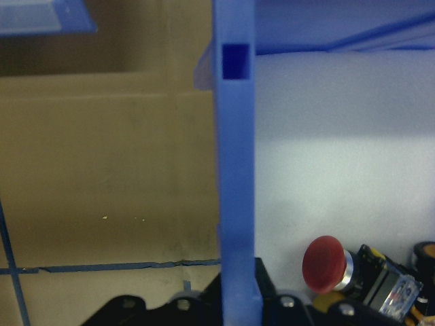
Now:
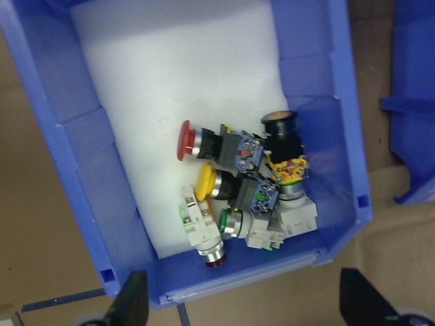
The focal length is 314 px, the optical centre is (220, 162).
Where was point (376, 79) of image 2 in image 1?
out of view
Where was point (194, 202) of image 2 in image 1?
out of view
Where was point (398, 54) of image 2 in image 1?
out of view
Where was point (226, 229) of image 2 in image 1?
out of view
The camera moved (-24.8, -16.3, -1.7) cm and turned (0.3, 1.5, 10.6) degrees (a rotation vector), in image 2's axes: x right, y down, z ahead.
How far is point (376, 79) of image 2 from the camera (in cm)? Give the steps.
Same point in image 1: out of view, so can't triangulate
Depth by eye ≈ 34.9 cm
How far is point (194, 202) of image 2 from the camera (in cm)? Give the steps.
Same point in image 1: out of view, so can't triangulate
Depth by eye ≈ 29.7 cm
